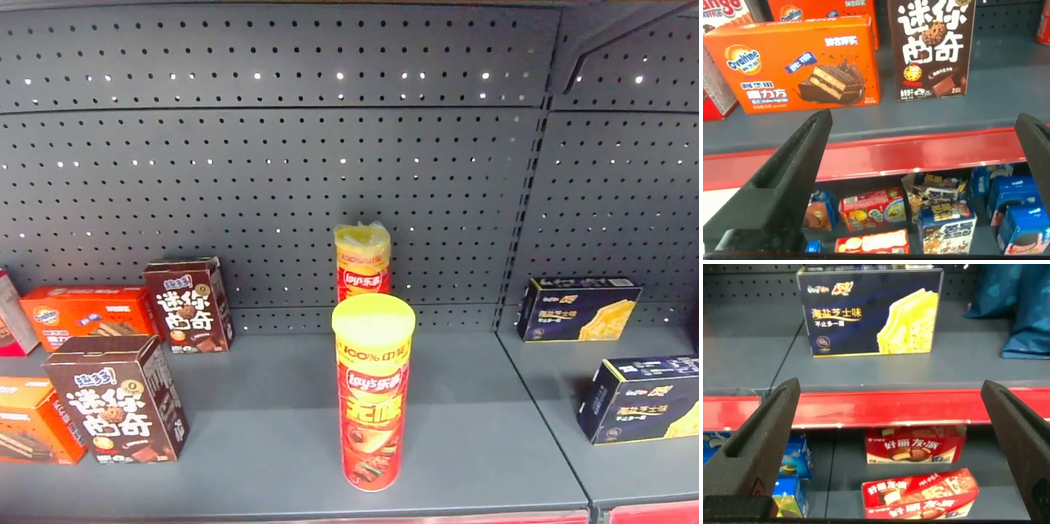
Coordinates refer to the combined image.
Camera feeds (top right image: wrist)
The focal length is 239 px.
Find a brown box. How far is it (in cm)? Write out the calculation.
Location: (931, 47)
Edge pixels: (893, 50), (970, 50)
Size in pixels = 970 - 893 = 77 px
True size ≈ 8.9 cm
Distance = focal length · true size / size in pixels = 239 · 8.9 / 77 = 27.6 cm
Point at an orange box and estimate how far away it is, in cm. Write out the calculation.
Location: (792, 61)
Edge pixels: (720, 70), (875, 59)
Size in pixels = √((875 - 720)² + (70 - 59)²) = 155 px
True size ≈ 17.6 cm
Distance = focal length · true size / size in pixels = 239 · 17.6 / 155 = 27.1 cm
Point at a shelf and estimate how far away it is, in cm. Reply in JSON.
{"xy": [999, 82], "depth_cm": 33.3}
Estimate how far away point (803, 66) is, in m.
0.272
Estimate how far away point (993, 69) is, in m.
0.364
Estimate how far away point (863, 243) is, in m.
0.510
